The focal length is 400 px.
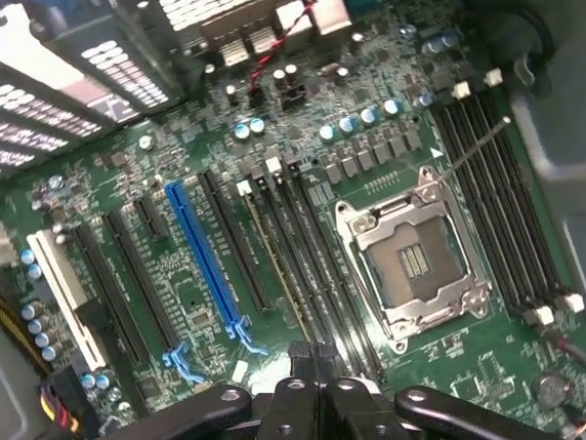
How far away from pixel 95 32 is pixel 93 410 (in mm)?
220

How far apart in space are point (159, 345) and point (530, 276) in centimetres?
23.7

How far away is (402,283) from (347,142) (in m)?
0.093

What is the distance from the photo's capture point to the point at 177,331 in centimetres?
24.7

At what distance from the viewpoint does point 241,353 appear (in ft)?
0.815

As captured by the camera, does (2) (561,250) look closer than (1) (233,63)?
No

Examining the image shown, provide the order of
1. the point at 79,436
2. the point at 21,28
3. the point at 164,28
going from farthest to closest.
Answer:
1. the point at 79,436
2. the point at 164,28
3. the point at 21,28

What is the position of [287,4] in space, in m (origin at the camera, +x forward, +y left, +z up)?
(0.215, 0.003, 0.113)

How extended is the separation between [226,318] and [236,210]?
65mm

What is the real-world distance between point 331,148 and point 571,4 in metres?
0.132

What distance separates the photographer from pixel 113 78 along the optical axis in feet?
0.577

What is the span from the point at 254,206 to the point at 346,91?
8.9cm

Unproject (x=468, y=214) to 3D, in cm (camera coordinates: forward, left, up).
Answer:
(25.2, -11.0, 0.3)

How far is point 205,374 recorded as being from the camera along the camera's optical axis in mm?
248

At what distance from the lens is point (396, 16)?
0.808ft

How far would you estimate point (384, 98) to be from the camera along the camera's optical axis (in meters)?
0.247

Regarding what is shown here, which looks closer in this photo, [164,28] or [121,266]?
[164,28]

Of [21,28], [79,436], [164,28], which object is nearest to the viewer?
[21,28]

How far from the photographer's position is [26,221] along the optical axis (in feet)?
0.788

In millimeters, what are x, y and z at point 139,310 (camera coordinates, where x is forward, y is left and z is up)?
(246, 94, -56)

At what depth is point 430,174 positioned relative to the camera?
0.249 meters

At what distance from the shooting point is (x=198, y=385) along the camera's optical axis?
9.75 inches
